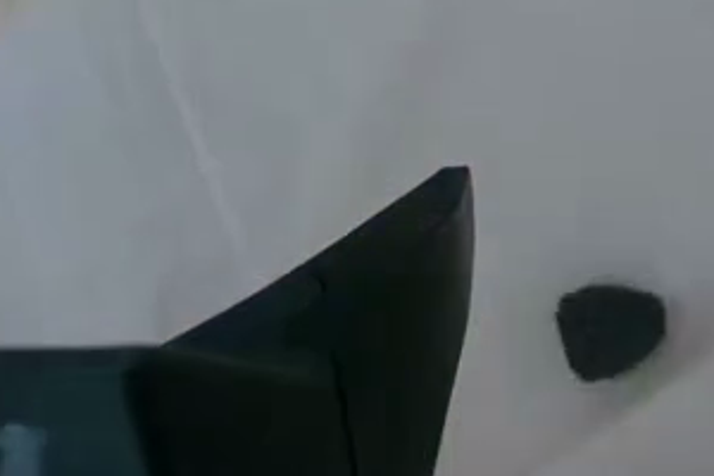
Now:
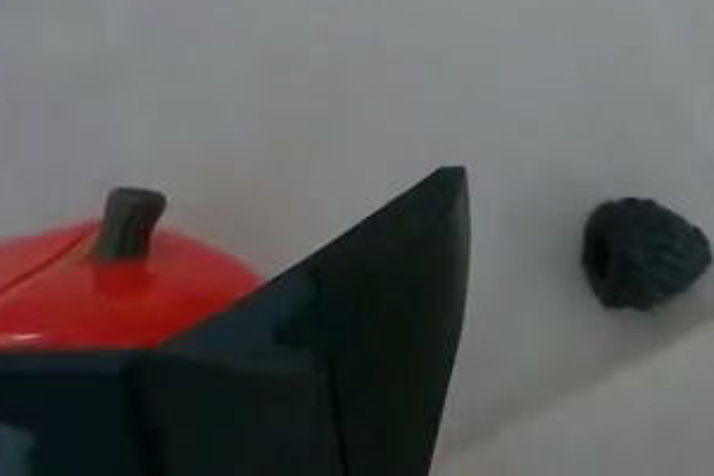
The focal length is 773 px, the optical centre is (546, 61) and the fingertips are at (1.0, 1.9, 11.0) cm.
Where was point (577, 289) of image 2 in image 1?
[554, 367]
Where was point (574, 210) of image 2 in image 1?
[548, 301]
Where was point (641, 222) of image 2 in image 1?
[601, 308]
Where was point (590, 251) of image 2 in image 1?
[562, 335]
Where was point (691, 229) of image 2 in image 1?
[650, 302]
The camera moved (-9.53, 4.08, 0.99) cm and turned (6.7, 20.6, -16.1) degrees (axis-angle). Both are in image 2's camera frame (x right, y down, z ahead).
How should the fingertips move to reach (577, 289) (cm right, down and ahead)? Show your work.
In image 1: (554, 367)
Lens distortion: small
With the camera's turn undone = (554, 367) rotated by (-6.7, -20.6, 16.1) degrees = (144, 456)
Disparity in x = 144 - 577 = -433 px
Pixels from centre = 144 - 546 = -402 px
Depth = (focal length * move right - pixels from centre * move ahead) / disparity = (773 * (-9.53) - (-402) * 0.99) / (-433) = (-7366.69 - (-397.98)) / (-433) = -6968.71 / (-433) = 16.1 cm
Right of the camera = (x - centre x) * depth / focal length = (577 - 546) * 16.1 / 773 = 0.6 cm
Down from the camera = (y - centre y) * depth / focal length = (289 - 61) * 16.1 / 773 = 4.7 cm
Offset = (right, down, depth) - fingertips = (0.6, 4.7, 16.1) - (1.0, 1.9, 11.0) = (-0.4, 2.8, 5.1) cm
Would closing now pinch that exact spot? no
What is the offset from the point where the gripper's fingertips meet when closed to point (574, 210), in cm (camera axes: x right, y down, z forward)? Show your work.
In image 1: (548, 301)
Lens distortion: small
With the camera's turn undone = (548, 301) rotated by (-6.7, -20.6, 16.1) degrees = (162, 377)
Disparity in x = 162 - 574 = -412 px
Pixels from centre = 162 - 546 = -384 px
Depth = (focal length * move right - pixels from centre * move ahead) / disparity = (773 * (-9.53) - (-384) * 0.99) / (-412) = (-7366.69 - (-380.16)) / (-412) = -6986.53 / (-412) = 17.0 cm
Right of the camera = (x - centre x) * depth / focal length = (574 - 546) * 17.0 / 773 = 0.6 cm
Down from the camera = (y - centre y) * depth / focal length = (210 - 61) * 17.0 / 773 = 3.3 cm
Offset = (right, down, depth) - fingertips = (0.6, 3.3, 17.0) - (1.0, 1.9, 11.0) = (-0.4, 1.4, 6.0) cm
Would closing now pinch that exact spot? no
